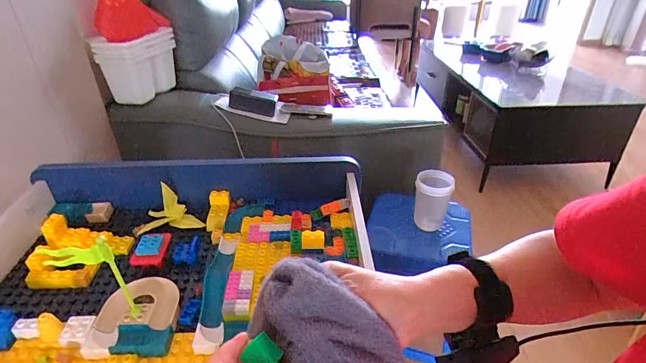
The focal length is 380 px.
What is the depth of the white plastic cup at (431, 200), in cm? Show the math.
Edges: (440, 170), (421, 230)
Actual span ≈ 15.5 cm
Apparent span = √((440 - 421)² + (230 - 170)²) = 63 px
Depth = focal length × actual span / apparent span = 380 × 15.5 / 63 = 93.5 cm
